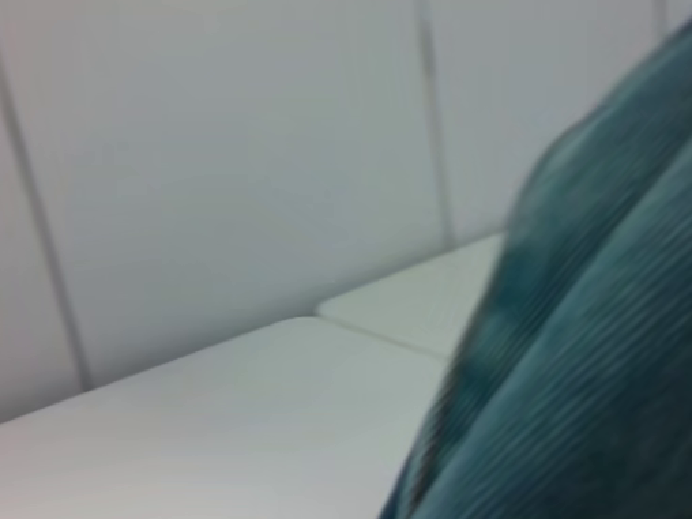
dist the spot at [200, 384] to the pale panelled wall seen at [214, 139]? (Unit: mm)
Approximately 192 millimeters
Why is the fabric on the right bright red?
The fabric on the right isn't red; it is a dark bluish-green.
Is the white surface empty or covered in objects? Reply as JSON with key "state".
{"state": "empty"}
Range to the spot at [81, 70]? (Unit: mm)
Approximately 583 millimeters
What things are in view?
A bluish-green ribbed fabric, white flat surfaces and a pale panelled wall are in view.
